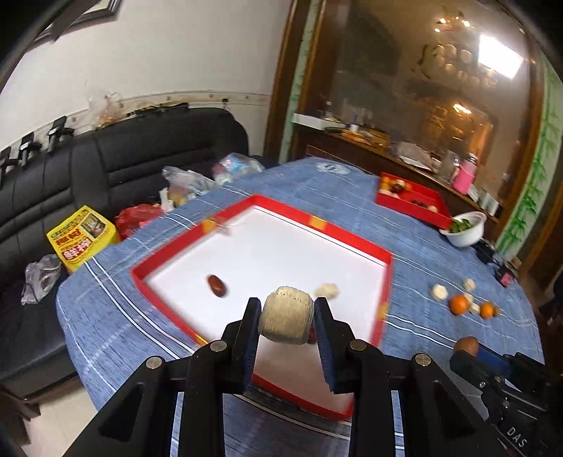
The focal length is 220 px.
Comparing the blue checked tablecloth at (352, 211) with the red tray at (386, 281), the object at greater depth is the blue checked tablecloth.
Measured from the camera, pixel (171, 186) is 818 millimetres away.
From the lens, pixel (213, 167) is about 1021 millimetres away.
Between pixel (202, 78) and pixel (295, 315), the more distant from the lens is pixel (202, 78).
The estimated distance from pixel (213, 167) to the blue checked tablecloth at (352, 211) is 835 millimetres.
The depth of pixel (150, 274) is 221 millimetres.
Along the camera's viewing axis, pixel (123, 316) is 172 millimetres out.
